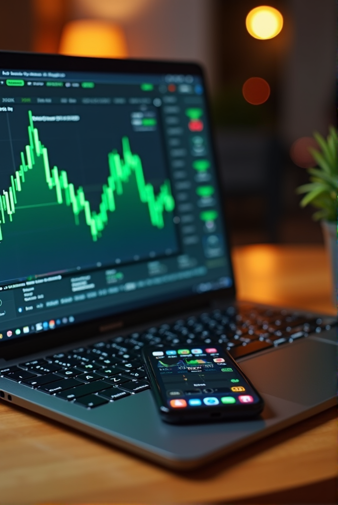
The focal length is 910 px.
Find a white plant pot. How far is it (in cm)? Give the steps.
Pixel: (332, 252)
Endpoints: (328, 221), (336, 304)
Size in pixels = √((336 − 328)² + (304 − 221)²) = 83 px
Real size ≈ 9.5 cm
Distance from the camera = focal length × real size ÷ size in pixels = 910 × 9.5 ÷ 83 = 104.2 cm
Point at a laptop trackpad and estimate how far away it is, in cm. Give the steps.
Pixel: (295, 372)
Endpoints: (245, 373), (335, 371)
Size in pixels = √((335 − 245)² + (373 − 371)²) = 90 px
Real size ≈ 8.1 cm
Distance from the camera = focal length × real size ÷ size in pixels = 910 × 8.1 ÷ 90 = 81.9 cm
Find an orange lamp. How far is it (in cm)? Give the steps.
Pixel: (93, 39)
Endpoints: (61, 36), (126, 42)
Size in pixels = √((126 − 61)² + (42 − 36)²) = 65 px
Real size ≈ 22.6 cm
Distance from the camera = focal length × real size ÷ size in pixels = 910 × 22.6 ÷ 65 = 316.4 cm
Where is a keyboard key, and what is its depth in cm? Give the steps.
Pixel: (82, 389)
Endpoints: (57, 396), (106, 383)
Size in pixels = √((106 − 57)² + (396 − 383)²) = 51 px
Real size ≈ 4.3 cm
Distance from the camera = focal length × real size ÷ size in pixels = 910 × 4.3 ÷ 51 = 76.7 cm
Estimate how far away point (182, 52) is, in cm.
394.3
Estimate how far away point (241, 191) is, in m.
3.12
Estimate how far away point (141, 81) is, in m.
1.02
